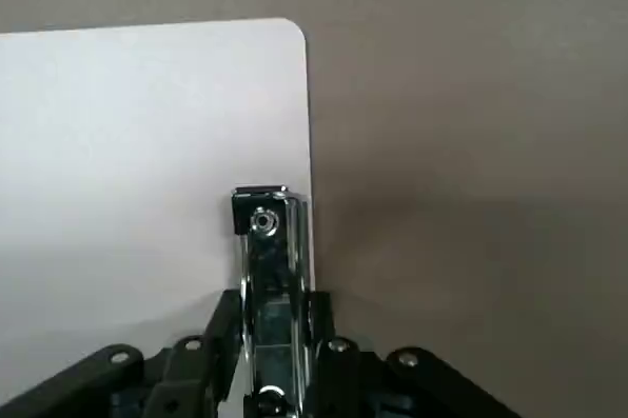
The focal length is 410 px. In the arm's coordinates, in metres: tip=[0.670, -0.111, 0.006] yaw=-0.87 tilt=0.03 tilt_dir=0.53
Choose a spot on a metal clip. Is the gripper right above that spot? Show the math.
Metal clip: at (272, 263)
Spot straight below the gripper: (278, 313)
Gap right in the image: about -0.001 m
Gap up in the image: about 0.023 m
Image right, in the arm's axes = (cos(yaw), sin(yaw)) = (cos(-0.87), sin(-0.87)) = (0.645, -0.764)
Image up, in the arm's axes = (-sin(yaw), cos(yaw)) = (0.764, 0.645)
Move = gap right * image right + gap up * image up = -0.001 * (0.645, -0.764) + 0.023 * (0.764, 0.645) = (0.017, 0.016) m
Target = tip + move = (0.670, -0.111) + (0.017, 0.016) = (0.687, -0.095) m
Length of the move = sqrt(0.017^2 + 0.016^2) = 0.023 m
Lined up (within 0.02 m)? 0.023 >= 0.02, so no
